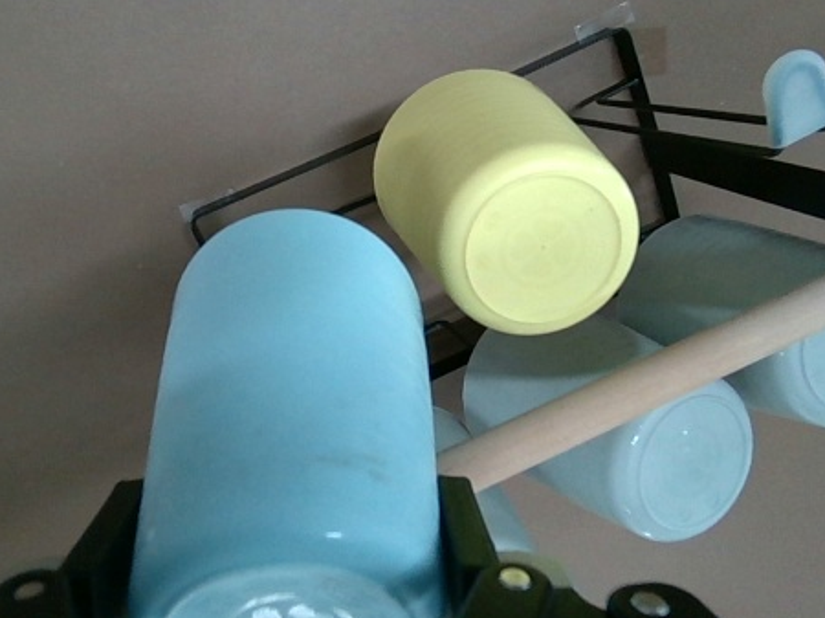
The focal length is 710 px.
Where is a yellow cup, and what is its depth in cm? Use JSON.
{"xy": [506, 200], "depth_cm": 19.3}
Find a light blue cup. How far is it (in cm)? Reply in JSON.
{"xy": [288, 397], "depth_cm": 14.0}
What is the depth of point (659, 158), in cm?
34.6
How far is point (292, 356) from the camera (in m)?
0.149
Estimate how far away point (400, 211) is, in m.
0.239
